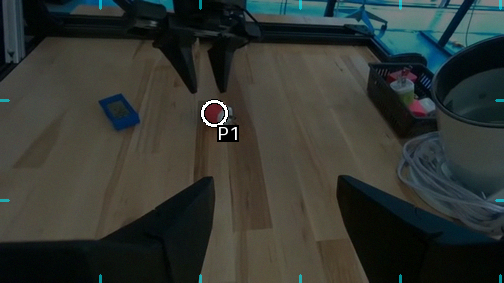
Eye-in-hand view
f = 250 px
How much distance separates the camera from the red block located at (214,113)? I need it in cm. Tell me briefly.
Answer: 36.3 centimetres from the camera.
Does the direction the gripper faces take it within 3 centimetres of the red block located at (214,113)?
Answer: no
